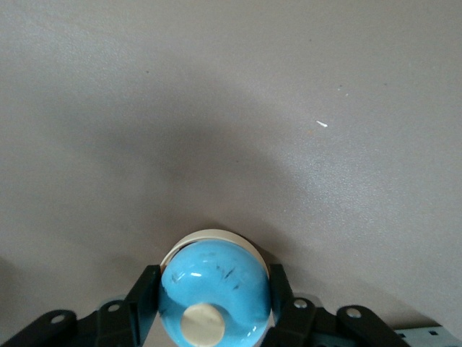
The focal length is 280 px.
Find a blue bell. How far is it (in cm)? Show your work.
Pixel: (214, 292)
Endpoints: (159, 288), (269, 288)
Span in pixels = 269 − 159 = 110 px
Real span ≈ 5.4 cm
Distance = focal length × real span ÷ span in pixels = 280 × 5.4 ÷ 110 = 13.7 cm
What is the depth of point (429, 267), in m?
0.157
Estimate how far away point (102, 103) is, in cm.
16.1
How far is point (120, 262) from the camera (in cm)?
16.8
